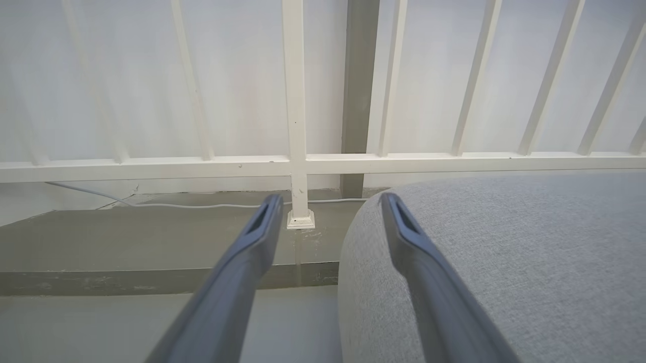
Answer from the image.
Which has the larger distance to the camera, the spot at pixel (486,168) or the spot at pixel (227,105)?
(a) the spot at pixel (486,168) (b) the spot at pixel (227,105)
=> (b)
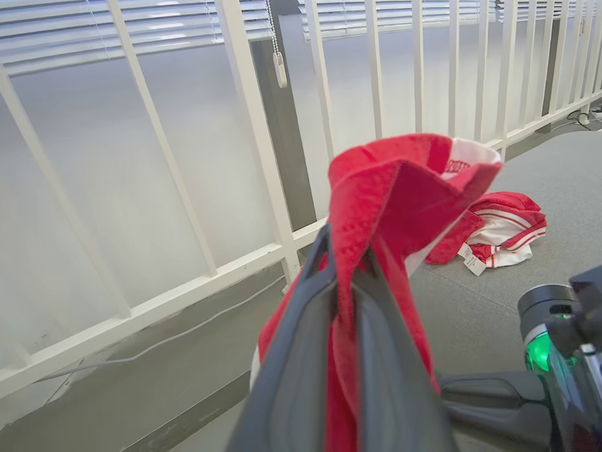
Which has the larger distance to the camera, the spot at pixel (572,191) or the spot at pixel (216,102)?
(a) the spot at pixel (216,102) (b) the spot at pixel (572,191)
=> (a)
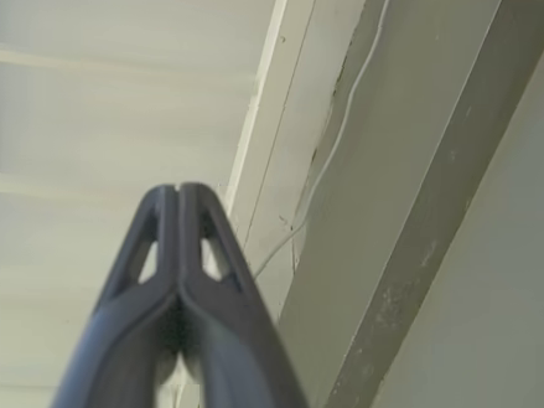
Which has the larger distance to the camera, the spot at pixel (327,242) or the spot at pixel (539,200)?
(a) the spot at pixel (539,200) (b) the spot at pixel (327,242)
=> (b)
